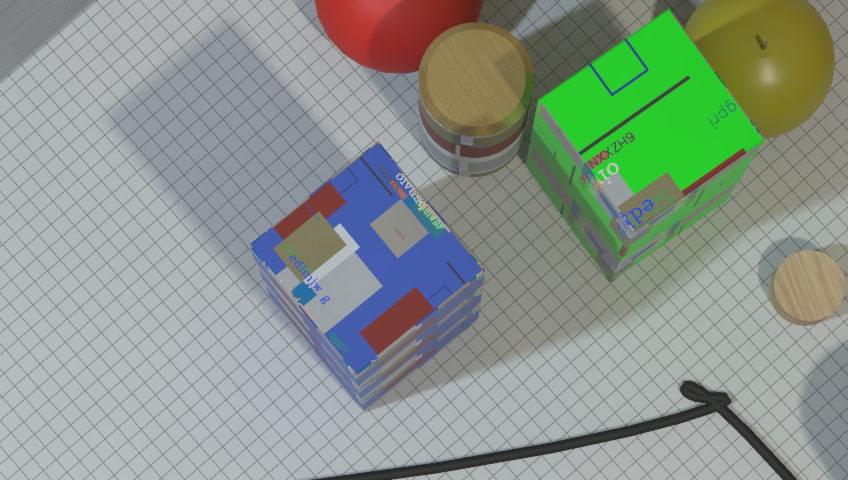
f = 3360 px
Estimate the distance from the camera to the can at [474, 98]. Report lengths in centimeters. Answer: 152
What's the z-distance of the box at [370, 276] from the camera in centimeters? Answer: 144
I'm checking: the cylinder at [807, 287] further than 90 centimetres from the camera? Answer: Yes
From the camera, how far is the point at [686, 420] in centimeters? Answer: 164
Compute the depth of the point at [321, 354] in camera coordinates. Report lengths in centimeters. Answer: 159
